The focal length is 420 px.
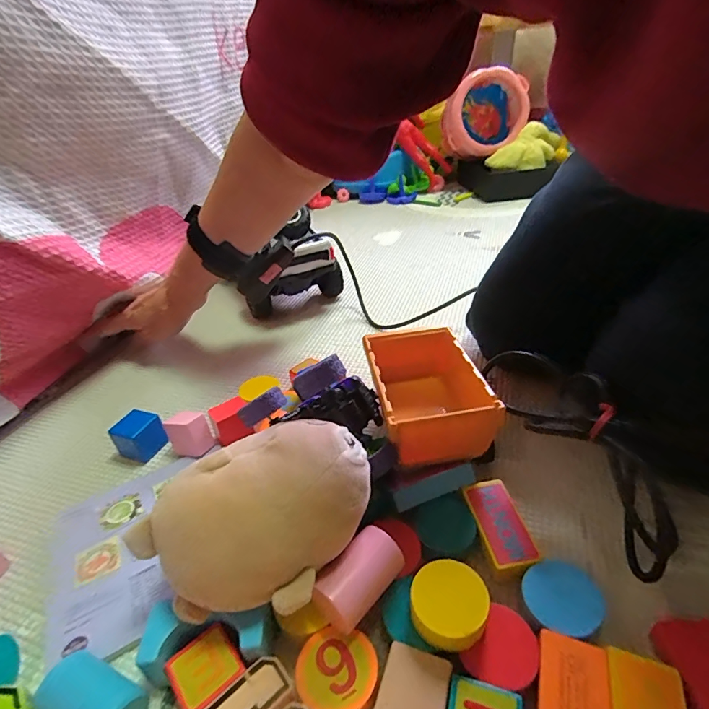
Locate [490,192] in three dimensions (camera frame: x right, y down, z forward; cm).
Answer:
(32.6, -38.9, 101.7)

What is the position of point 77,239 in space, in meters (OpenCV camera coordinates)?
(-0.267, -0.111, 0.408)

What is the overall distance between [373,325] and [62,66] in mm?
370

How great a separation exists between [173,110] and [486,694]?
0.578 meters

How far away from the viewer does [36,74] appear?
337 millimetres

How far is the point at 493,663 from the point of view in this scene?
0.659 ft

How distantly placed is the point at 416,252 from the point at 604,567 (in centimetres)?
56.5

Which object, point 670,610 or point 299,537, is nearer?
point 299,537

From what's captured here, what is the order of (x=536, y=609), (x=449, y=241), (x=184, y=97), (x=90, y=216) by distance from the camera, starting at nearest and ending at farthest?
1. (x=536, y=609)
2. (x=90, y=216)
3. (x=184, y=97)
4. (x=449, y=241)

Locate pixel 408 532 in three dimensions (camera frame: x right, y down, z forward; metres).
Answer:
(0.033, 0.109, 0.260)

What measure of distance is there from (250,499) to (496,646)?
0.460 feet

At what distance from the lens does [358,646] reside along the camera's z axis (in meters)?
0.211

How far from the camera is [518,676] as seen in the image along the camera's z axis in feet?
0.645

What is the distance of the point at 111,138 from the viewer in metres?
0.411

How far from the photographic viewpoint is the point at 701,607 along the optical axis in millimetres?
219

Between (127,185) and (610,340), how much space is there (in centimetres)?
47.9

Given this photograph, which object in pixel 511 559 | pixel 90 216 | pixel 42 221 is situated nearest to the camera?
pixel 511 559

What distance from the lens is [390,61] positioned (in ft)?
0.772

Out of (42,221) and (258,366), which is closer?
(42,221)

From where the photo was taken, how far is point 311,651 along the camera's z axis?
212 mm

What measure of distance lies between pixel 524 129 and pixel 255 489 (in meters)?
0.986

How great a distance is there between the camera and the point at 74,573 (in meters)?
0.266

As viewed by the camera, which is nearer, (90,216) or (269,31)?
(269,31)
